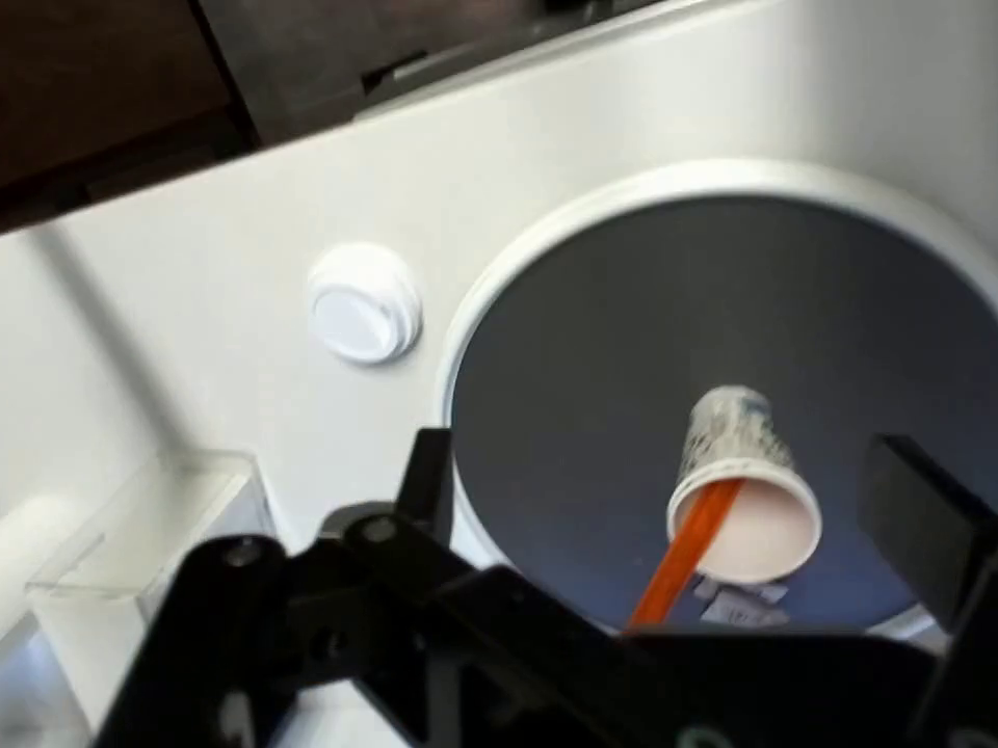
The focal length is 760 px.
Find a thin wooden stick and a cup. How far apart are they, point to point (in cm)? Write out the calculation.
Thin wooden stick: pixel (708, 512), depth: about 48.4 cm
Cup: pixel (768, 536), depth: about 48.6 cm
Difference across the image: about 4.2 cm
Depth difference = 48.6 - 48.4 = 0.2 cm
Distance = sqrt(difference across the image^2 + depth difference^2) = sqrt(4.2^2 + 0.2^2) = 4.2 cm
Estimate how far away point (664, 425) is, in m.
0.584
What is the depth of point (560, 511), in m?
0.640
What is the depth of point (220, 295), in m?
0.619
